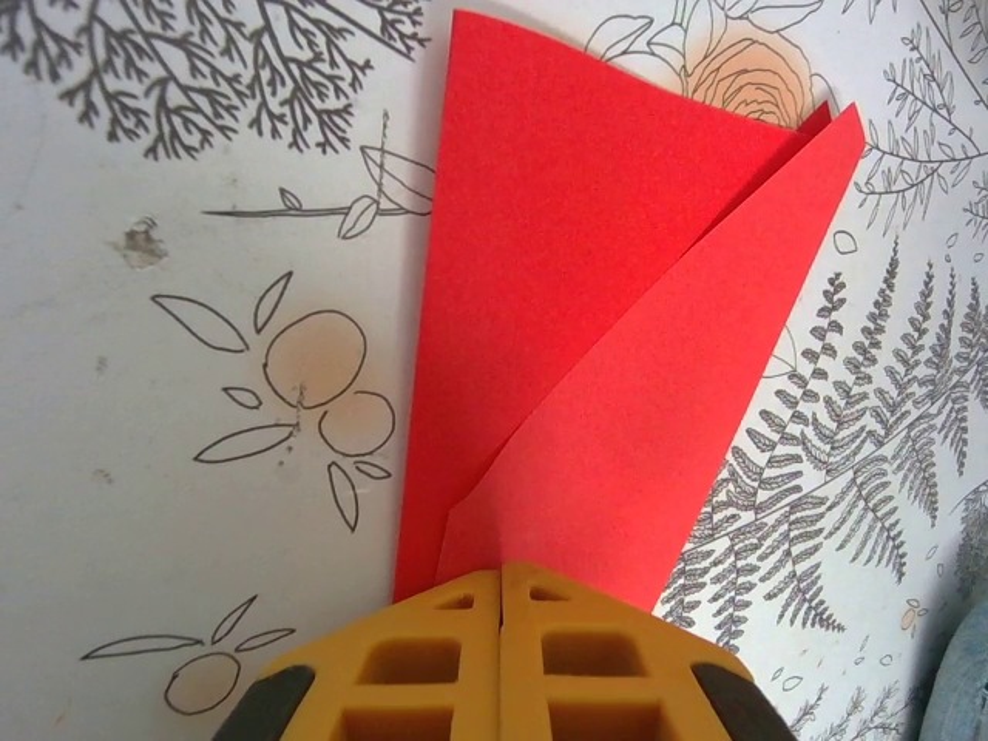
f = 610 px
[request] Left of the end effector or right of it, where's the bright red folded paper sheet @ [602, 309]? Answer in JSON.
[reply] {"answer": "right"}
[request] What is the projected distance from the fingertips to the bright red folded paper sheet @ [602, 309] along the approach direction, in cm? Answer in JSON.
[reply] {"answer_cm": 1.7}
